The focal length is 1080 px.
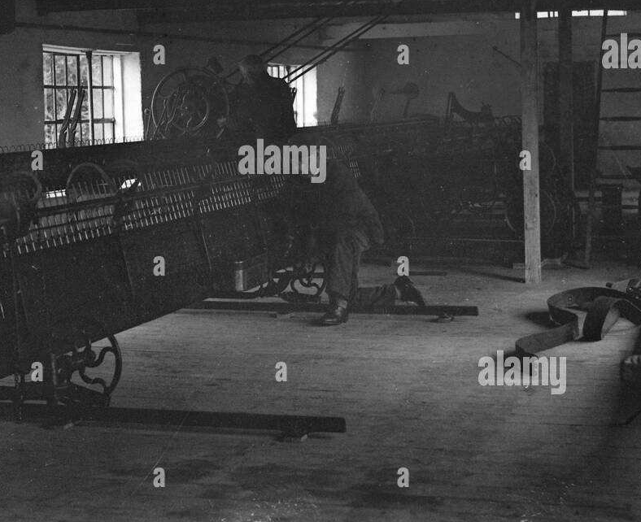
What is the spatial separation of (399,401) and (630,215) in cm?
845

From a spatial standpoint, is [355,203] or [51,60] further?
[51,60]

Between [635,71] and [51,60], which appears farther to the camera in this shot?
[635,71]

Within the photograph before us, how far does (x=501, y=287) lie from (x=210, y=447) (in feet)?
14.4

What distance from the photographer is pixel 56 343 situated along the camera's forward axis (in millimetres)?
4312

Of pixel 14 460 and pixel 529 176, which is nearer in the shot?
pixel 14 460

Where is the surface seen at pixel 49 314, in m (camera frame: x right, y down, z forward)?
(-1.10, 0.22, 4.34)

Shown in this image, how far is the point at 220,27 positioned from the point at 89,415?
8.70 meters

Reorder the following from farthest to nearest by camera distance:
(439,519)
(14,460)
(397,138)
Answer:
1. (397,138)
2. (14,460)
3. (439,519)

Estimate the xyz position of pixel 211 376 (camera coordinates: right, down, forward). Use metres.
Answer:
(-0.58, 0.61, 5.77)

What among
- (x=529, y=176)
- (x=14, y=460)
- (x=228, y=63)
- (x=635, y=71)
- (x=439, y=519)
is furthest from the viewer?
(x=635, y=71)

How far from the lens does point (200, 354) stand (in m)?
6.26

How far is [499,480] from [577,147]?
39.1ft

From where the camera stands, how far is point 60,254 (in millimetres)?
4513

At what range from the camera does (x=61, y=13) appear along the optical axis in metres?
9.64

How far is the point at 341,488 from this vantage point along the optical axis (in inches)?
158

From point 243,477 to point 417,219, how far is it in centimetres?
668

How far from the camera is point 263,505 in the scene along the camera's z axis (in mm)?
3842

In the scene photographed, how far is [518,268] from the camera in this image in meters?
9.18

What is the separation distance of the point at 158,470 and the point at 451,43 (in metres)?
14.7

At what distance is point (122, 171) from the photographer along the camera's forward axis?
547 cm

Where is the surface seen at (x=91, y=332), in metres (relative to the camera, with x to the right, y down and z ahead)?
(-0.95, 0.30, 4.48)

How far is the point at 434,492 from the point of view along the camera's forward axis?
3960 millimetres
